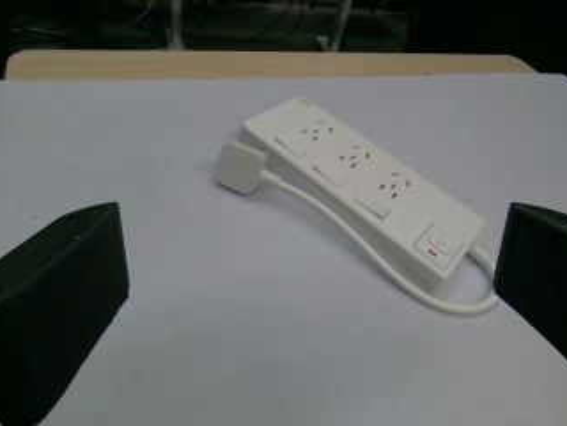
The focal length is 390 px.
Could you estimate how far the spot at x=470, y=123 is from the camera?
Answer:
around 46.9 cm
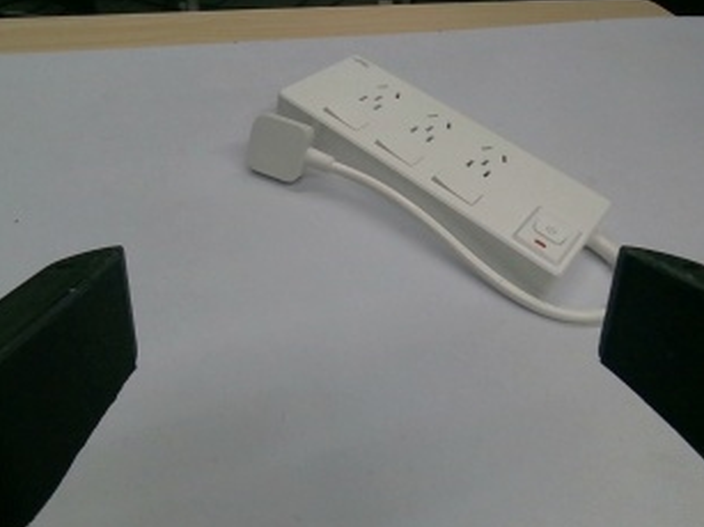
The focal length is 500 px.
Could you estimate how far the spot at x=446, y=246 is from the camera?
Answer:
around 30.3 cm
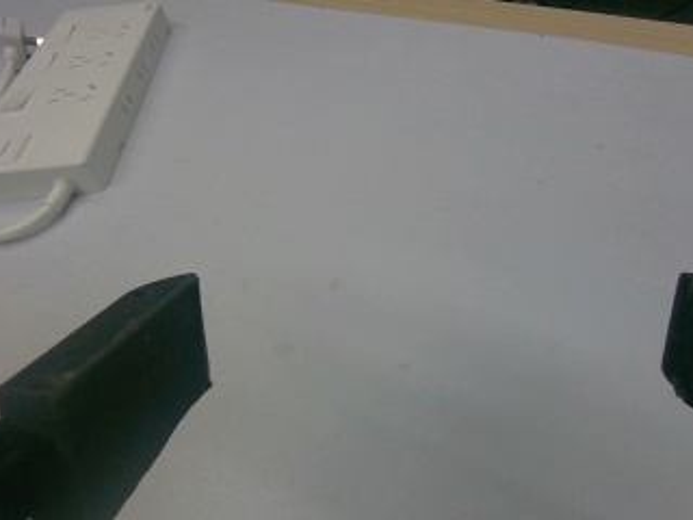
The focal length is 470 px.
Could you estimate how far the spot at x=217, y=235 is from the camera?
Answer:
around 28.0 cm
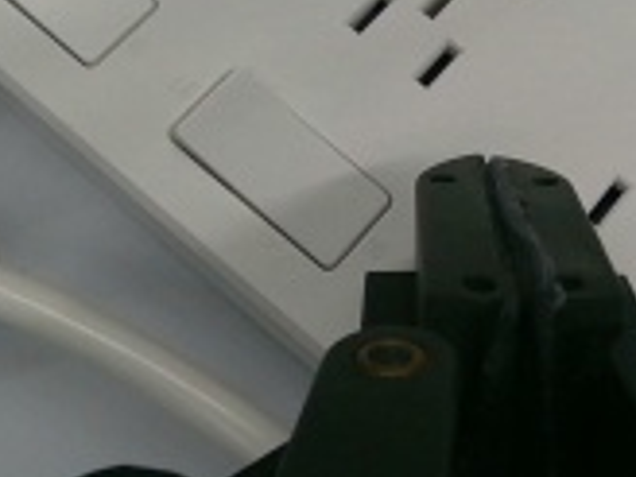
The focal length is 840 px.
Could you estimate how far the spot at x=56, y=385 is from the camera?
Answer:
around 13.5 cm
